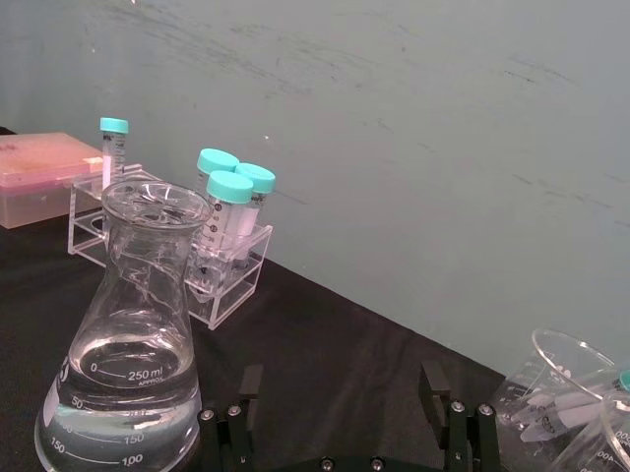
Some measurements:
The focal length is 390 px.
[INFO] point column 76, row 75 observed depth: 78.6 centimeters
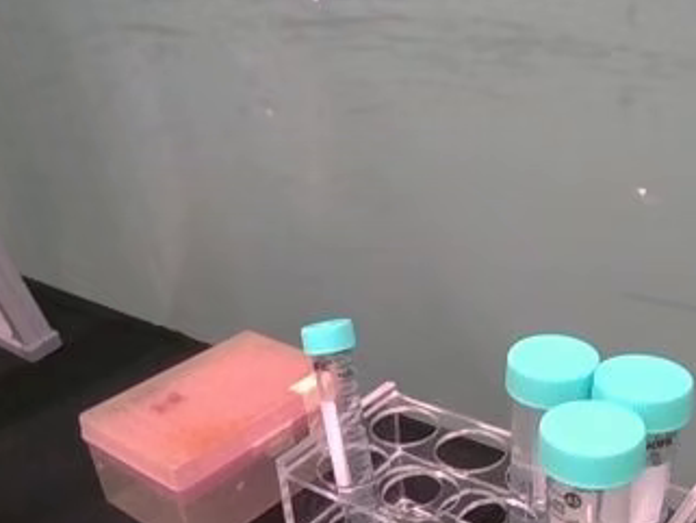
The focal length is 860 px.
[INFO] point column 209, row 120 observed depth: 95.1 centimeters
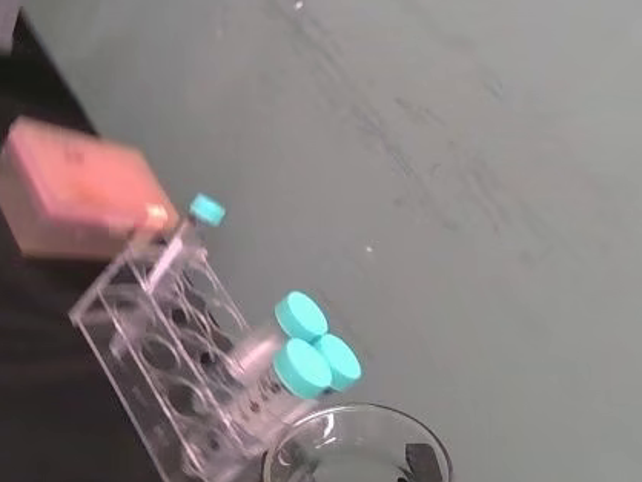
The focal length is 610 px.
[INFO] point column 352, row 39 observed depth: 77.5 centimeters
